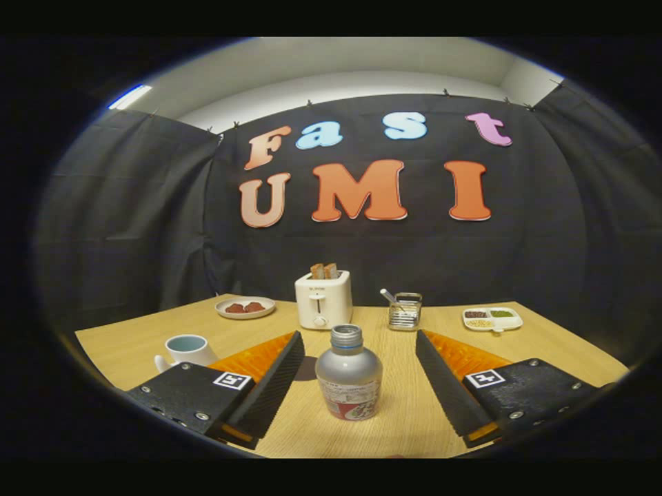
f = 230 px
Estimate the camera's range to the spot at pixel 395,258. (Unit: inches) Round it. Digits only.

32

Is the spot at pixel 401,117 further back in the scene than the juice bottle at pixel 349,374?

yes

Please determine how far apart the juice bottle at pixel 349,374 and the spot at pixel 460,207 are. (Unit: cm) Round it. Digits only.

78

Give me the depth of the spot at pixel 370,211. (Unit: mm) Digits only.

846

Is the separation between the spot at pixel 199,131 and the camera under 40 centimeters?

no

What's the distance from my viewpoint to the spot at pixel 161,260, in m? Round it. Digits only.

0.81

